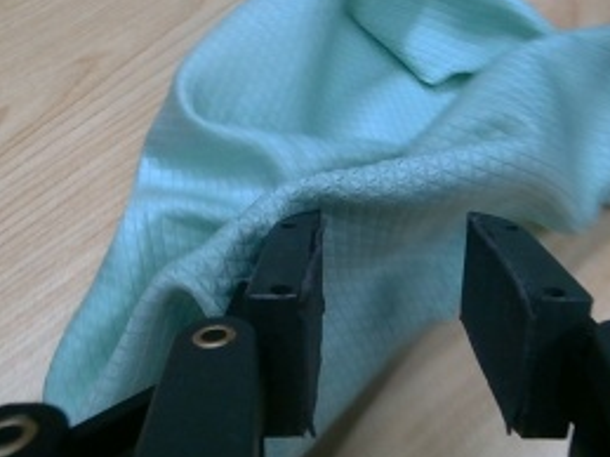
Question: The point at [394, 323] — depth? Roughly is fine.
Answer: 11 cm, roughly.

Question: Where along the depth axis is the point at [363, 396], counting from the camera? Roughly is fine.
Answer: About 13 cm.

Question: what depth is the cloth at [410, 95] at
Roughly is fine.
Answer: Looks like 17 cm.

